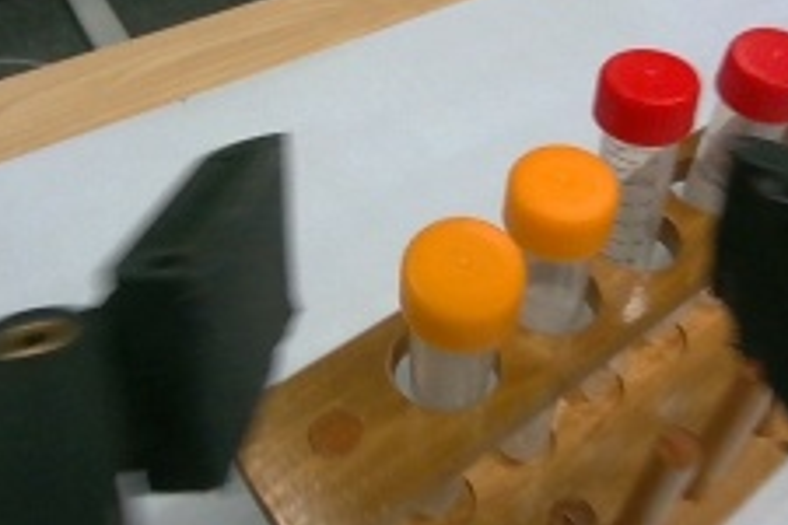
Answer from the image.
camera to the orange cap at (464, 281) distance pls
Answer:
12.9 cm
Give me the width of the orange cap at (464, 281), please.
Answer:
2.1 cm
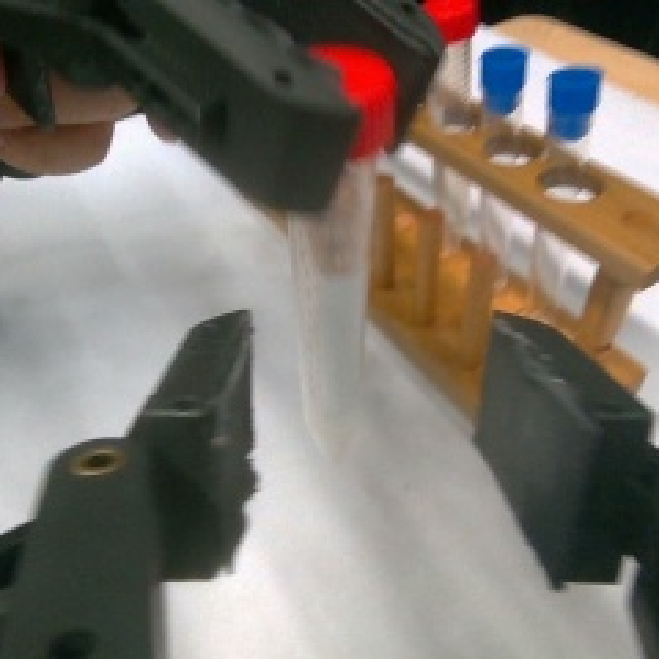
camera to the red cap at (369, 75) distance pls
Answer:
9.7 cm
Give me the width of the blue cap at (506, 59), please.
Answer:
1.5 cm
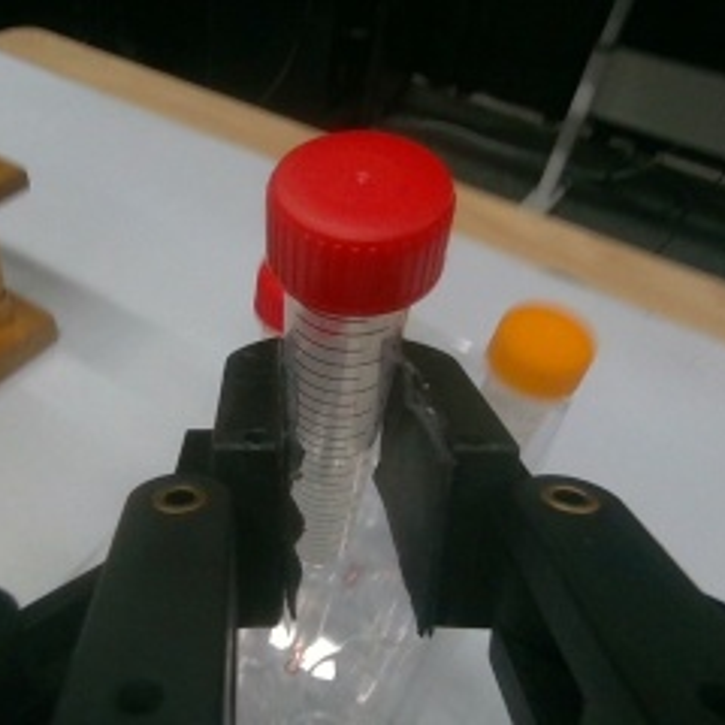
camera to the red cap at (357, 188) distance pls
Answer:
5.9 cm
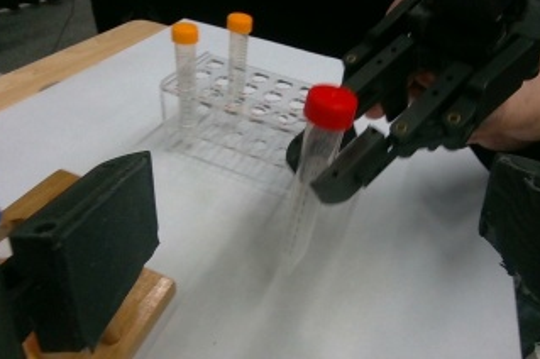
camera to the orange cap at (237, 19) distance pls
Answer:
31.9 cm
